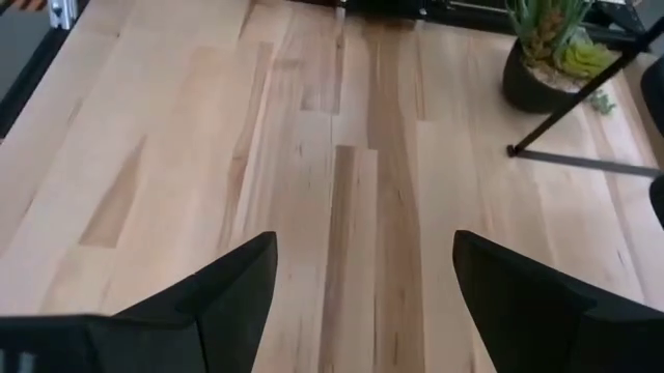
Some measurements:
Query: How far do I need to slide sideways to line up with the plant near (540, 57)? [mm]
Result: right: 206 mm
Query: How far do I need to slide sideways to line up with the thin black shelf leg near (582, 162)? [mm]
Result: right: 269 mm
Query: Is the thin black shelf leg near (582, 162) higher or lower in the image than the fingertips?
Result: higher
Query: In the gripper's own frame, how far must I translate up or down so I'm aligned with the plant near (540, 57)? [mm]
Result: up: 60 mm
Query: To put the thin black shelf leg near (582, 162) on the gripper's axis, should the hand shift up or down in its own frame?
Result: down
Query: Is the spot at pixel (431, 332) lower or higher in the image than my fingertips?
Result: lower
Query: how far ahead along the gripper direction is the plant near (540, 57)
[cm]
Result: roughly 29.2 cm
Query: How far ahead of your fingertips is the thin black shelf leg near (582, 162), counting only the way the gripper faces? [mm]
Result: roughly 275 mm
